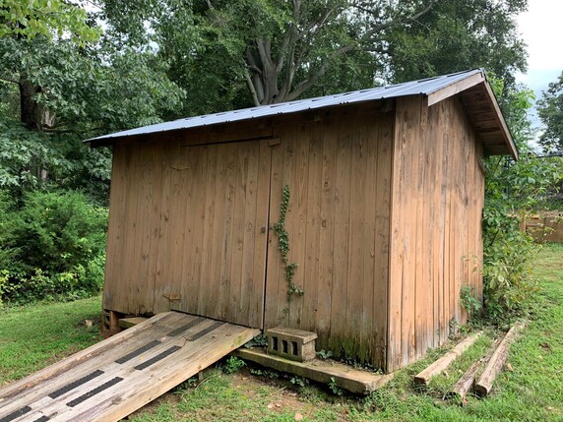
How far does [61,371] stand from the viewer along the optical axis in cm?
353

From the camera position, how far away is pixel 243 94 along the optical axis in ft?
59.3

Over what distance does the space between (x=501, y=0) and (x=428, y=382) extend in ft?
61.2

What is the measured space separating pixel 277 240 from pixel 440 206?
1.76 meters

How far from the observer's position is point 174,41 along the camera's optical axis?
11.5m

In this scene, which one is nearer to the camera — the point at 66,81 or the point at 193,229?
the point at 193,229

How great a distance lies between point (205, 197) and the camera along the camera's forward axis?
4.67 m

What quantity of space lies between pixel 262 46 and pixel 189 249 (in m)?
13.0

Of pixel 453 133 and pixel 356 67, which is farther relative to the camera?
pixel 356 67

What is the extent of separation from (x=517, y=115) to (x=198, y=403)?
5689 mm

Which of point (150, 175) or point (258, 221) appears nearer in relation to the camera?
point (258, 221)

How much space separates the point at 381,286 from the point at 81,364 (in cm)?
257

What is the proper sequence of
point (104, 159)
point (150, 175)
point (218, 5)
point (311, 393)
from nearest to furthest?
point (311, 393), point (150, 175), point (104, 159), point (218, 5)

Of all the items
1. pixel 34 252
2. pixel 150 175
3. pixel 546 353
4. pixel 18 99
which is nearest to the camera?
pixel 546 353

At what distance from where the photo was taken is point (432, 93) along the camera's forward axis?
3450 millimetres

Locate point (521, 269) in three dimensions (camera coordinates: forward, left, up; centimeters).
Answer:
(566, -307, -74)

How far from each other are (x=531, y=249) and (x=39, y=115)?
33.7 ft

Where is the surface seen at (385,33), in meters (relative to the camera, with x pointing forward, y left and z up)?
(17.47, -4.14, 7.08)

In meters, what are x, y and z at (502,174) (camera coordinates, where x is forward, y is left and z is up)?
(6.15, -3.08, 0.51)

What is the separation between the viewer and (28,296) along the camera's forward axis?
801 cm

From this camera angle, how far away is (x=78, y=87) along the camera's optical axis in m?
8.85

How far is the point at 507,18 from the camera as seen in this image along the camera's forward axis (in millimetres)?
17522

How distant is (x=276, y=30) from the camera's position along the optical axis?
51.3 feet
